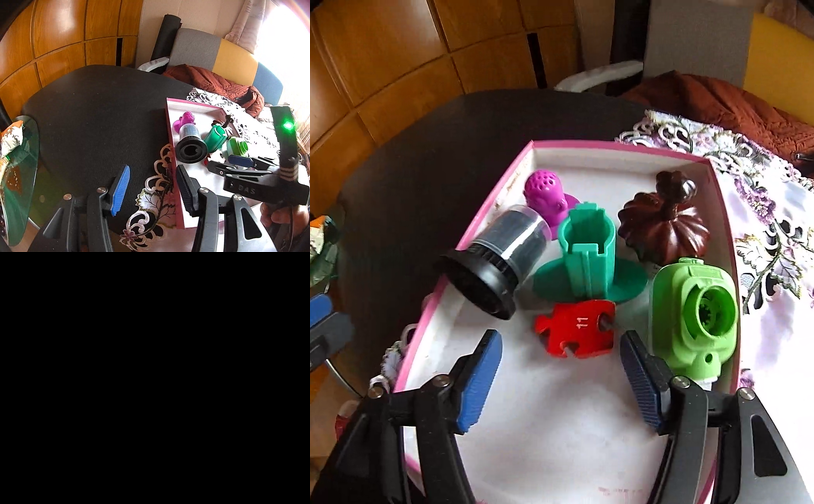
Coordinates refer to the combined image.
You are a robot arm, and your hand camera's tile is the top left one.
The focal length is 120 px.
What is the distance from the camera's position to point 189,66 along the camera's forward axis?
2.417ft

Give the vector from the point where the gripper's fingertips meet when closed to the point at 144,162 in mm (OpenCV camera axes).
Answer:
(-13, 15, 80)

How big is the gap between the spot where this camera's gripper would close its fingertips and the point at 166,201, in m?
0.08

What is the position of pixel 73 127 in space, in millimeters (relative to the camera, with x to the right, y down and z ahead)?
(-193, -20, 245)

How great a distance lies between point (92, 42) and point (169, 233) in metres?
1.07

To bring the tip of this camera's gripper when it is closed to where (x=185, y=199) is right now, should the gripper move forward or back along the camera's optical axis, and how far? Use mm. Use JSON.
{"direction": "back", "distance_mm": 52}

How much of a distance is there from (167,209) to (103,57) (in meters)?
1.11

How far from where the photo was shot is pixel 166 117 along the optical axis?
299mm

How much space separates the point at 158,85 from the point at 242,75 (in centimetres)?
82.1

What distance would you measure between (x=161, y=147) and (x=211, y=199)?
177 millimetres

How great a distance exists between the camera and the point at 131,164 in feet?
0.67

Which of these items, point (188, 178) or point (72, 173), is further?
point (72, 173)

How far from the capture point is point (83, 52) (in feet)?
1.95

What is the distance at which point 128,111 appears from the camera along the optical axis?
0.986 ft

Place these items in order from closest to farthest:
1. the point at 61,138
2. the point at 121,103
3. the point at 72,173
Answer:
the point at 72,173 < the point at 61,138 < the point at 121,103

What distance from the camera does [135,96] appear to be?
14.07 inches

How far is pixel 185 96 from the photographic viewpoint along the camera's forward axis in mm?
400

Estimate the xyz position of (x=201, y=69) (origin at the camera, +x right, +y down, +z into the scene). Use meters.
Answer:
(0.360, -0.478, 0.718)

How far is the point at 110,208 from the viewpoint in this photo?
0.06 metres

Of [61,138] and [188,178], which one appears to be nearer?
[188,178]

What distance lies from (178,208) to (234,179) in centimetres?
8.5

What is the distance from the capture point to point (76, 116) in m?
0.27

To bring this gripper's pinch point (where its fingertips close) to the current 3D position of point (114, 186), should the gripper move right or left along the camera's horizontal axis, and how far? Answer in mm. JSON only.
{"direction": "left", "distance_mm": 28}

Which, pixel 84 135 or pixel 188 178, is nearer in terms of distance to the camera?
pixel 188 178

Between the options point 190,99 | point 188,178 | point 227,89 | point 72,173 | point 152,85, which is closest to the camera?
point 188,178

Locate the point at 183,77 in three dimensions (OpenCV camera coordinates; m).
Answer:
(0.212, -0.388, 0.717)

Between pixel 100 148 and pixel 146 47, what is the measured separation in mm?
1412
